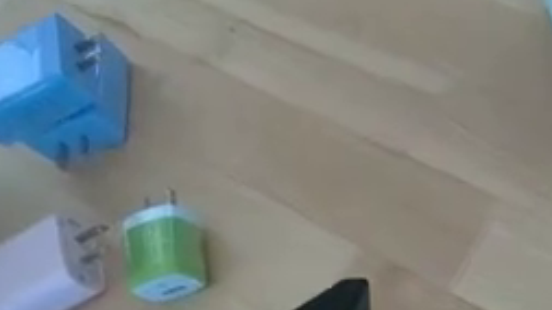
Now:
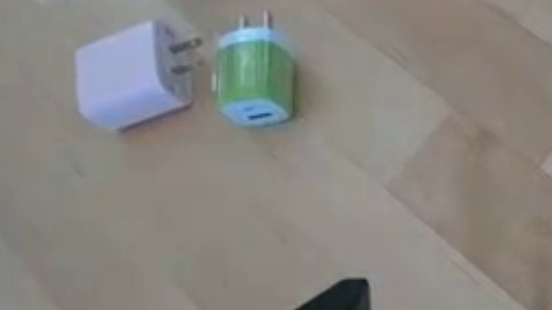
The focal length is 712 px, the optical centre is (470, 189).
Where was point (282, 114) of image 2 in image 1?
[196, 284]
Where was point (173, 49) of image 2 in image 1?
[79, 238]
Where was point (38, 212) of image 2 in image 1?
out of view
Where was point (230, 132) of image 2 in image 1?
out of view
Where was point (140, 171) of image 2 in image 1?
out of view
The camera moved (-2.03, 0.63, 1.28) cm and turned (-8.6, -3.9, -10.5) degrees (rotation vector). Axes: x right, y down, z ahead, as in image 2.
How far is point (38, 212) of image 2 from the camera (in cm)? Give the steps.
In image 1: out of view, so can't triangulate
Estimated depth ≈ 34.5 cm
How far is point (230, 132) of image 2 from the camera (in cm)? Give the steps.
In image 1: out of view, so can't triangulate
Estimated depth ≈ 33.4 cm
